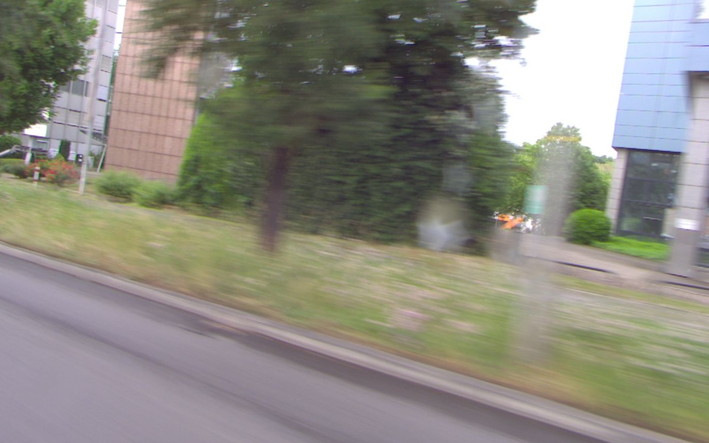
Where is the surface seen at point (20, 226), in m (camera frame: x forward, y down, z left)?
(9.05, 0.08, 5.65)

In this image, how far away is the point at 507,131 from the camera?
1353 centimetres

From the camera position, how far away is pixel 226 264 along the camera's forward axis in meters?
7.23

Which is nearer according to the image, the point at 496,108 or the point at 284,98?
the point at 284,98

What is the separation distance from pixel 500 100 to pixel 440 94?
1536mm

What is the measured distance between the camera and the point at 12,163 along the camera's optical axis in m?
40.4

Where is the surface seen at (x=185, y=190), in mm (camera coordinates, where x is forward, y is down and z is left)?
(18105, -1035, 5757)

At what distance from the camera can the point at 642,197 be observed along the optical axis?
35.0m

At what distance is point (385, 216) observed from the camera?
13769mm

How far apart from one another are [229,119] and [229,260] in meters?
1.83

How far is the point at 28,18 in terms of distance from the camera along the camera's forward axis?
1585 cm

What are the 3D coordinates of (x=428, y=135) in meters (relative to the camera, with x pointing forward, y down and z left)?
(12.52, -1.97, -1.77)

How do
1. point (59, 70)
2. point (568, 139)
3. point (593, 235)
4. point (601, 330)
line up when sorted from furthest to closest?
1. point (59, 70)
2. point (593, 235)
3. point (601, 330)
4. point (568, 139)

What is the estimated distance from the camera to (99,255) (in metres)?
7.85

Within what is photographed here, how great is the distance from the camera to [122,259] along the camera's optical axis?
7569mm

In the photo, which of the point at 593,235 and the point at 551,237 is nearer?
the point at 551,237

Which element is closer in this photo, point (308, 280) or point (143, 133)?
point (308, 280)

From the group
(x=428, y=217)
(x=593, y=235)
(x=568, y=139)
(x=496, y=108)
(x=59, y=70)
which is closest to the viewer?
(x=568, y=139)

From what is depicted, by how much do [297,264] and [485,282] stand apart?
8.56ft

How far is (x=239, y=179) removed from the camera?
15.9m

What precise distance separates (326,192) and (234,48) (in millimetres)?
8310

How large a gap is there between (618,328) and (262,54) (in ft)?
14.7

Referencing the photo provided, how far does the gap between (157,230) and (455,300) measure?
17.3 feet
